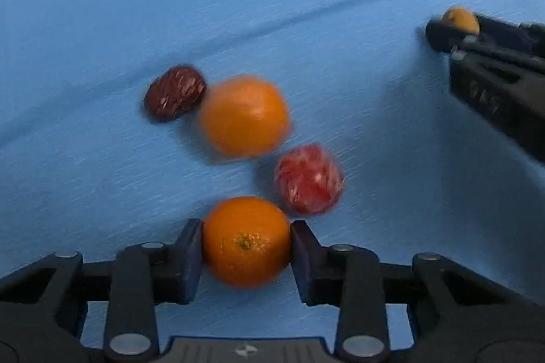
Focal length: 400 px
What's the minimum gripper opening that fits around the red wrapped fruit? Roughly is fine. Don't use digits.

Three centimetres.

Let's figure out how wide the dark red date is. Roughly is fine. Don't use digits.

Two centimetres.

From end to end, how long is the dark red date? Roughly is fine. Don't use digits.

Three centimetres.

